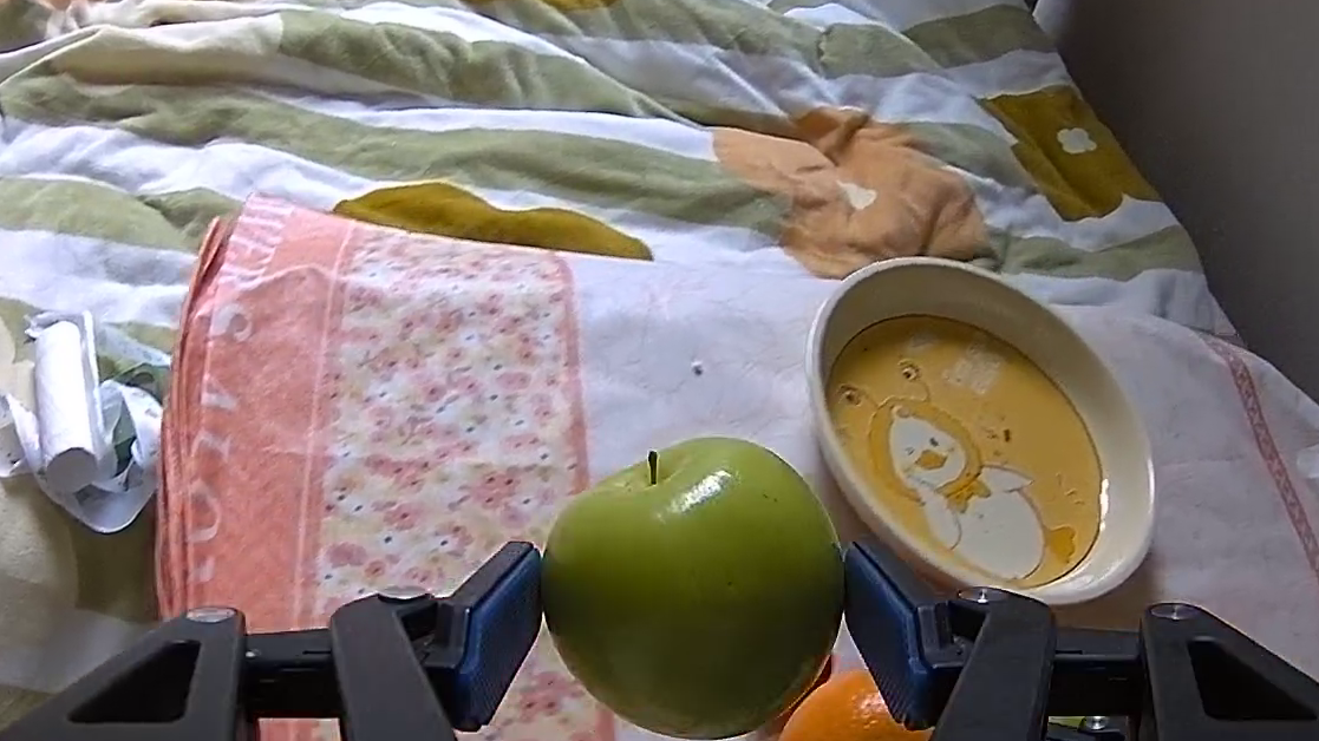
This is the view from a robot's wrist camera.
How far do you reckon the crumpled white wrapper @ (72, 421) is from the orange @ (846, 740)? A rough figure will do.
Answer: 50 centimetres
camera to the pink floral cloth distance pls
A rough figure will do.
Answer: 36 centimetres
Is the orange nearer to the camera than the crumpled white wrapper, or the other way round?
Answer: the orange
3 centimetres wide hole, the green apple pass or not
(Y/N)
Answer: N
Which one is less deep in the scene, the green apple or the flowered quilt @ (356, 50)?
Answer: the green apple
